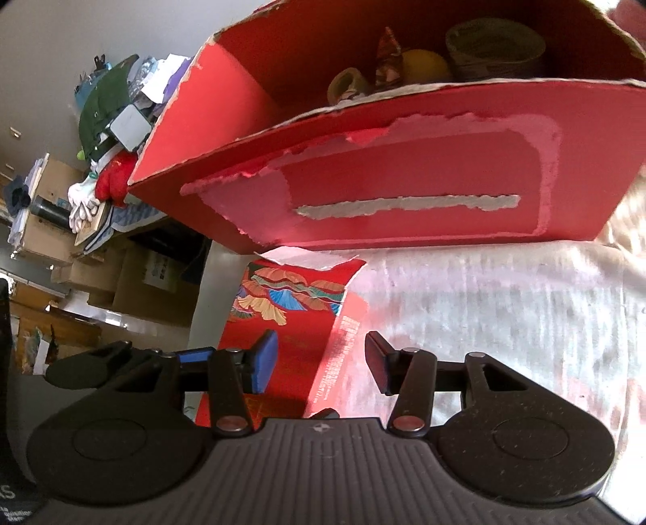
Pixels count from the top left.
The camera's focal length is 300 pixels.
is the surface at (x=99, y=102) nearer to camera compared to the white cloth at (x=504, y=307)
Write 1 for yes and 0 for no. 0
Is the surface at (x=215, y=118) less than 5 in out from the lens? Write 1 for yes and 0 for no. 0
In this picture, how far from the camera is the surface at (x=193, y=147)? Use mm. approx. 225 mm
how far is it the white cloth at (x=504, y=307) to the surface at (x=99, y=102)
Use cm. approx. 79.5 cm
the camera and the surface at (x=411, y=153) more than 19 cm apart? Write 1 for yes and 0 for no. 0
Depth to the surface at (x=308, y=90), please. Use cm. approx. 30.3 cm
